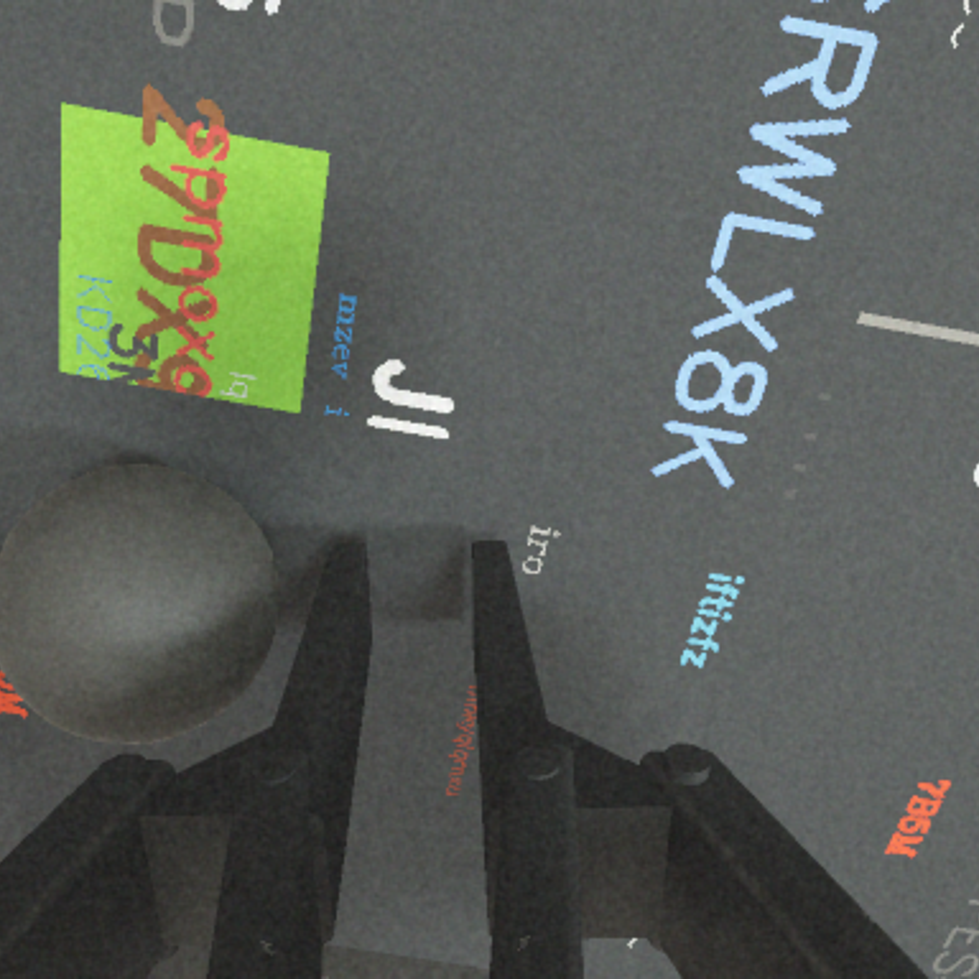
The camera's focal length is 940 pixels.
Figure out the three-component gripper-frame offset to pixel x=82, y=421. Use a full sentence. From the current fingertip position, pixel x=82, y=421 is reached by moving 5.3 centimeters to the left, 2.6 centimeters up and 0.9 centimeters forward.
Say whether the ball is left of the gripper. True or false? True
Is pixel x=24, y=62 found on the right side of the jaws from the camera's view? True or false? False
how far in front of the tool tip is pixel x=24, y=62, along the approach
Use a full sentence. The forward offset of pixel x=24, y=62 from the gripper's fingertips along the gripper's pointing direction is 0.9 centimeters.
Left or right: which way must the jaws travel to line up with pixel x=80, y=80? Use a full sentence. For alignment with pixel x=80, y=80, the direction of travel is left.
